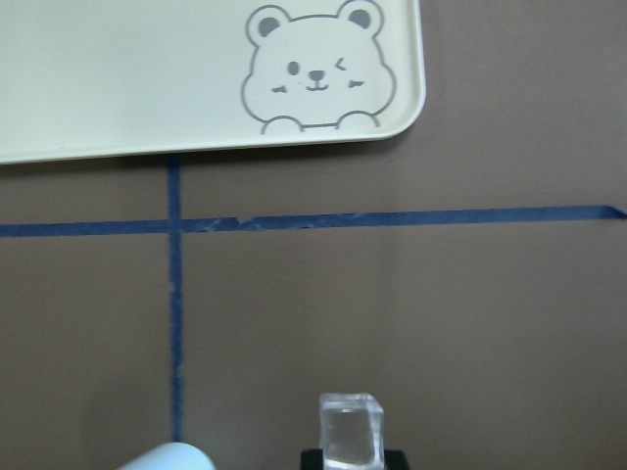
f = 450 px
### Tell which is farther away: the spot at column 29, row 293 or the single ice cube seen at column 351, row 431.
spot at column 29, row 293

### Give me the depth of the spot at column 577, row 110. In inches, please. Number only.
12.5

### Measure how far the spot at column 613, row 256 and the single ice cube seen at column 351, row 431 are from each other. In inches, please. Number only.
9.8

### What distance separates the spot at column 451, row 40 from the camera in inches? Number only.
13.0

